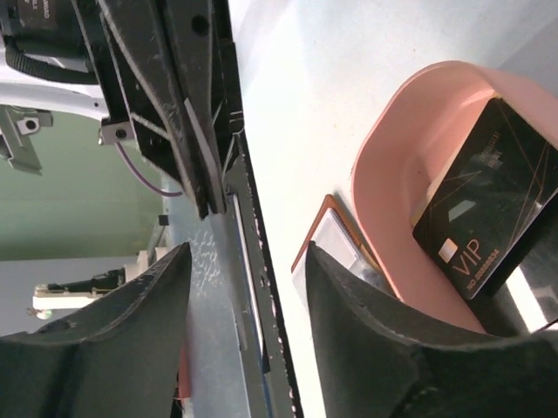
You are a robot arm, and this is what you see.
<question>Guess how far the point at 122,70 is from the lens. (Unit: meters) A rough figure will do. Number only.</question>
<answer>0.17</answer>
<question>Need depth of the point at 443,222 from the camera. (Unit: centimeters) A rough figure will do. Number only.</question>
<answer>21</answer>
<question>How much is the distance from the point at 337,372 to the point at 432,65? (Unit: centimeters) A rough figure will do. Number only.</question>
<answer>15</answer>
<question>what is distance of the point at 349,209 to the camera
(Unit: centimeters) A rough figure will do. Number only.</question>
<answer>30</answer>
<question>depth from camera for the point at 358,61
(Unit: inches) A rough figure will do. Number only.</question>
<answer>11</answer>
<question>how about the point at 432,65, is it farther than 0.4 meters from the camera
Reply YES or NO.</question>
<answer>NO</answer>
